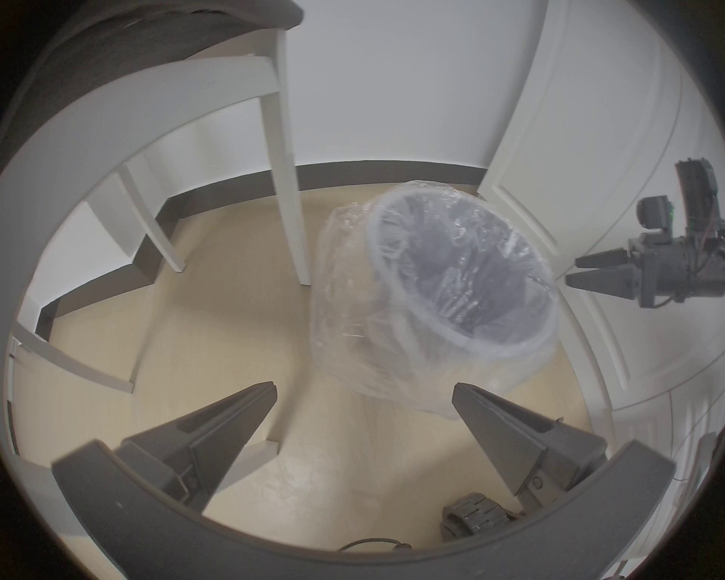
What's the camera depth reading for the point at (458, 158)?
668 millimeters.
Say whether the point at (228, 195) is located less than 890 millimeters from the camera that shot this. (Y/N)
Y.
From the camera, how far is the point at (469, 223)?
273 millimeters.
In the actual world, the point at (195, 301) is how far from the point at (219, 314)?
87 millimeters.
